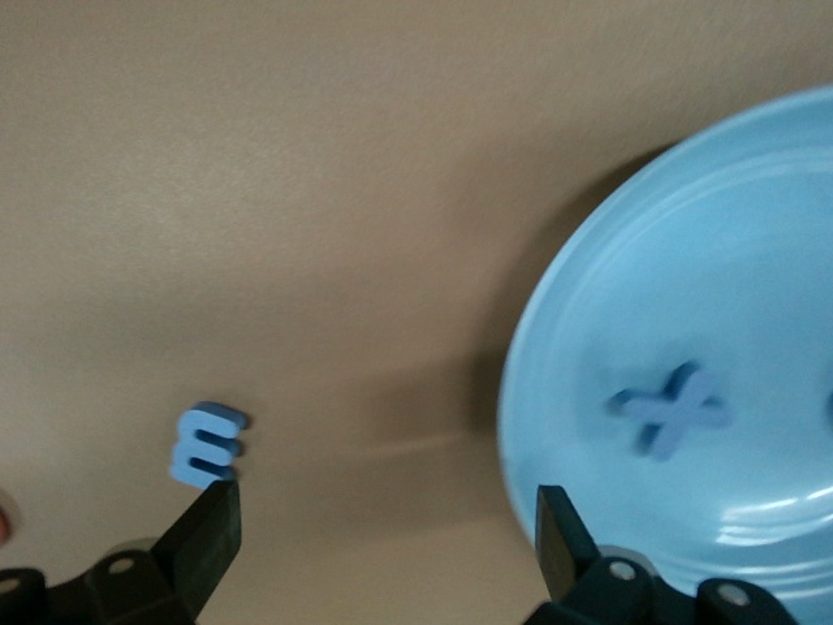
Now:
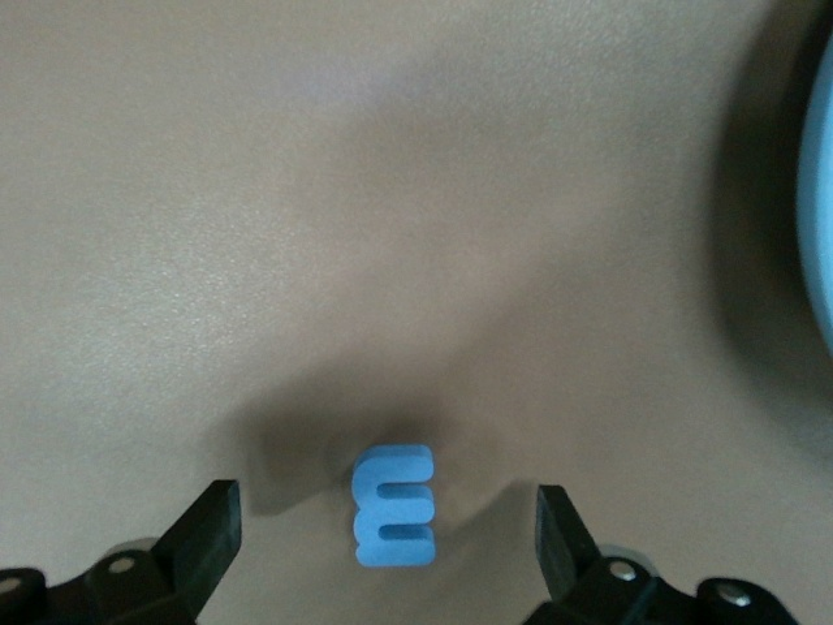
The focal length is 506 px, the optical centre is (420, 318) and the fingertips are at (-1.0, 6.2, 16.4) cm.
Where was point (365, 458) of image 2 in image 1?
[194, 408]
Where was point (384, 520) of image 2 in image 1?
[194, 453]
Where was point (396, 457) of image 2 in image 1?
[214, 415]
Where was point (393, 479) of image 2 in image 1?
[207, 429]
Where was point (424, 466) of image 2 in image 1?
[231, 428]
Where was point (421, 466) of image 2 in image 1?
[228, 427]
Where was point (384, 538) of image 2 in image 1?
[191, 465]
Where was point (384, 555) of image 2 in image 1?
[187, 476]
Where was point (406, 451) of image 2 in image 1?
[223, 413]
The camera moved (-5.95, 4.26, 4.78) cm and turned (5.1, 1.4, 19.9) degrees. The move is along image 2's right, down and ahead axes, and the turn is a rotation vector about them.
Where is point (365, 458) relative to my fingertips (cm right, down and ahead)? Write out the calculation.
Same point in image 1: (194, 408)
Lens distortion: small
With the camera's turn undone = (194, 408) rotated by (-5.1, -1.4, -19.9) degrees = (227, 533)
Parallax in x = 227 - 365 = -138 px
Pixels from centre = 227 - 420 = -193 px
Depth = (focal length · move right - pixels from centre · move ahead) / parallax = (506 · (-5.95) - (-193) · 4.78) / (-138) = (-3010.7 - (-922.54)) / (-138) = -2088.16 / (-138) = 15.1 cm
Right of the camera = (x - centre x) · depth / focal length = (365 - 420) · 15.1 / 506 = -1.6 cm
Down from the camera = (y - centre y) · depth / focal length = (458 - 318) · 15.1 / 506 = 4.2 cm
From the fingertips = (right, down, depth) - fingertips = (-1.6, 4.2, 15.1) - (-1.0, 6.2, 16.4) = (-0.6, -2.0, -1.3) cm
Between the fingers? no
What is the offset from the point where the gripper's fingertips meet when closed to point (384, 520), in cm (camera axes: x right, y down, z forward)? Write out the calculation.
Same point in image 1: (194, 453)
Lens distortion: small
With the camera's turn undone = (194, 453) rotated by (-5.1, -1.4, -19.9) degrees = (241, 579)
Parallax in x = 241 - 384 = -143 px
Pixels from centre = 241 - 420 = -179 px
Depth = (focal length · move right - pixels from centre · move ahead) / parallax = (506 · (-5.95) - (-179) · 4.78) / (-143) = (-3010.7 - (-855.62)) / (-143) = -2155.08 / (-143) = 15.1 cm
Right of the camera = (x - centre x) · depth / focal length = (384 - 420) · 15.1 / 506 = -1.1 cm
Down from the camera = (y - centre y) · depth / focal length = (520 - 318) · 15.1 / 506 = 6.0 cm
From the fingertips = (right, down, depth) - fingertips = (-1.1, 6.0, 15.1) - (-1.0, 6.2, 16.4) = (-0.1, -0.2, -1.3) cm
Between the fingers? yes
